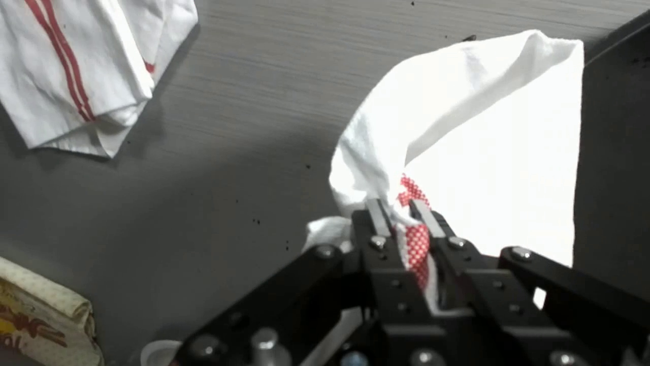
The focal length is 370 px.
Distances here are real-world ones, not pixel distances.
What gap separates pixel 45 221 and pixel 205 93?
34.1cm

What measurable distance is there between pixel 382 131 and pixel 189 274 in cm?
39.2

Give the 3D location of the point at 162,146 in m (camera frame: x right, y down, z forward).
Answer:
(-0.166, -0.038, 0.382)

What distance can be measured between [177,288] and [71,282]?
19.4cm

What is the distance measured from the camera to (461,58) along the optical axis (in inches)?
6.61

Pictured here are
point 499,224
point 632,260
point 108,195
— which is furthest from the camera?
point 108,195

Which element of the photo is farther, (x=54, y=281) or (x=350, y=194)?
(x=54, y=281)

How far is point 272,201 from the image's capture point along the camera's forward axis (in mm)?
380

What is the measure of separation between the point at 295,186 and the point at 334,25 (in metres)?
0.152

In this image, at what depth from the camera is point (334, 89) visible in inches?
11.73

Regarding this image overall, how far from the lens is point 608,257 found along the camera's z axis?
0.295 meters

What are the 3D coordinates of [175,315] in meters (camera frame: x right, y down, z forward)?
(-0.209, 0.185, 0.524)

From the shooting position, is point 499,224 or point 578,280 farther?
point 499,224

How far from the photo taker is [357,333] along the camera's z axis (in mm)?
91

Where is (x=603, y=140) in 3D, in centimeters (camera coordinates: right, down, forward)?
(19.0, -3.0, 25.5)

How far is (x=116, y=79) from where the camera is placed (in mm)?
317

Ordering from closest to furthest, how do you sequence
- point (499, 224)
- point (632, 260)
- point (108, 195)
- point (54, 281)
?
point (499, 224)
point (632, 260)
point (108, 195)
point (54, 281)

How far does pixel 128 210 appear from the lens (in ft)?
1.459

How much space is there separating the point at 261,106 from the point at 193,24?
83 millimetres

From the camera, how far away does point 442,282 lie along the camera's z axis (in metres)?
0.124

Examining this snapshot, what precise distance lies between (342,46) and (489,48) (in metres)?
0.135

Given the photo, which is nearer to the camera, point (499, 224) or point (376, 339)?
point (376, 339)

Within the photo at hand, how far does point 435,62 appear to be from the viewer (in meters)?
0.170
